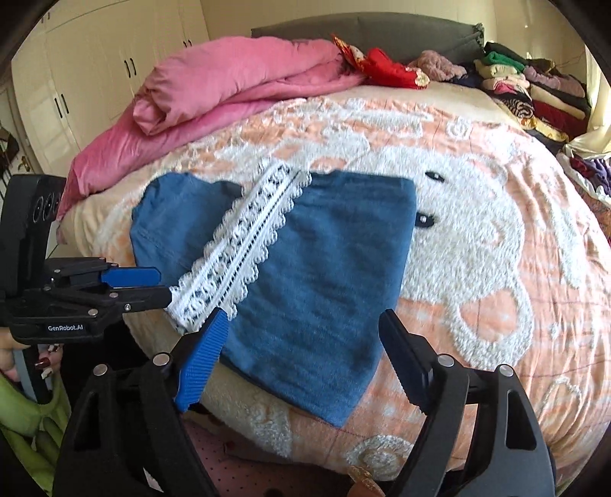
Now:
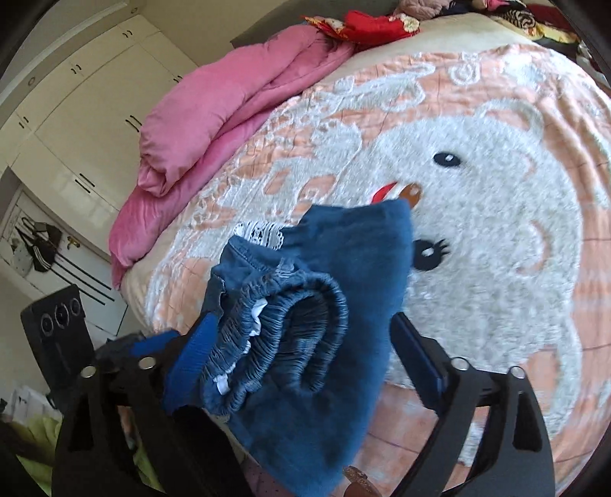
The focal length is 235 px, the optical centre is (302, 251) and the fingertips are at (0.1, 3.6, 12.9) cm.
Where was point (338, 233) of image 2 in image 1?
[362, 186]
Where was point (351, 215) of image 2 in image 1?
[375, 177]
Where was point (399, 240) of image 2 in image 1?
[409, 202]
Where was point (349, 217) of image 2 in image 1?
[372, 178]
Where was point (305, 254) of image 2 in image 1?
[329, 195]
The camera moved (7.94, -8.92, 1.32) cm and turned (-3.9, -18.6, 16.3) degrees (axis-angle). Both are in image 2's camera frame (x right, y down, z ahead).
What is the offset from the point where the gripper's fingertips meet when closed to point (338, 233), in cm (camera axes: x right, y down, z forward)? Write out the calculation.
Same point in image 1: (362, 186)
Lens distortion: small
With the camera's turn undone = (362, 186) rotated by (3.9, 18.6, -16.3) degrees = (427, 129)
Disparity in y = 129 - 233 = -104 px
Pixels from centre = 129 - 251 = -122 px
Depth = (focal length * move down - pixels from centre * move ahead) / disparity = (235 * (-8.92) - (-122) * 1.32) / (-104) = (-2096.2 - (-161.04)) / (-104) = -1935.16 / (-104) = 18.6 cm
Right of the camera = (x - centre x) * depth / focal length = (338 - 302) * 18.6 / 235 = 2.8 cm
Down from the camera = (y - centre y) * depth / focal length = (233 - 251) * 18.6 / 235 = -1.4 cm
Offset = (right, down, depth) - fingertips = (2.8, -1.4, 18.6) - (0.1, 3.6, 12.9) = (2.7, -5.0, 5.7) cm
Between the fingers? no
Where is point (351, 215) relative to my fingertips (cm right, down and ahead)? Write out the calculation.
Same point in image 1: (375, 177)
Lens distortion: too large to triangulate
Depth ~ 17.6 cm
Right of the camera = (x - centre x) * depth / focal length = (351 - 302) * 17.6 / 235 = 3.7 cm
Down from the camera = (y - centre y) * depth / focal length = (215 - 251) * 17.6 / 235 = -2.7 cm
Offset = (right, down, depth) - fingertips = (3.7, -2.7, 17.6) - (0.1, 3.6, 12.9) = (3.6, -6.3, 4.7) cm
Between the fingers? no
